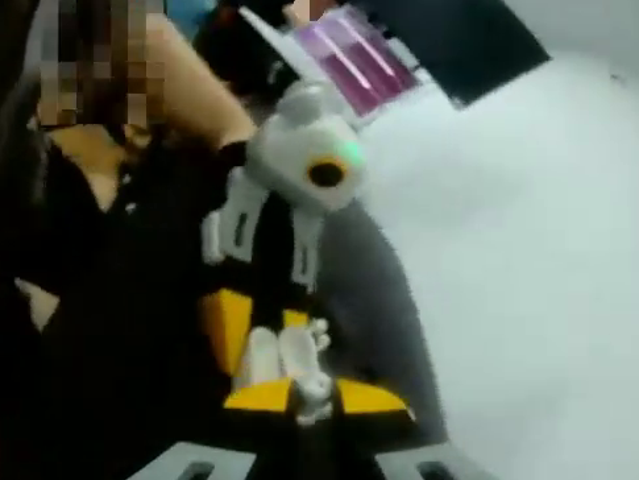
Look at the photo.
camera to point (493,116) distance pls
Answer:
41.6 inches
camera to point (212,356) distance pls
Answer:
5.8 inches
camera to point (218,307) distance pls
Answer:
5.7 inches
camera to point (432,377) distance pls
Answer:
22.2 inches
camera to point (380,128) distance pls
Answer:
69.4 inches
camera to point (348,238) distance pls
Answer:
20.7 inches
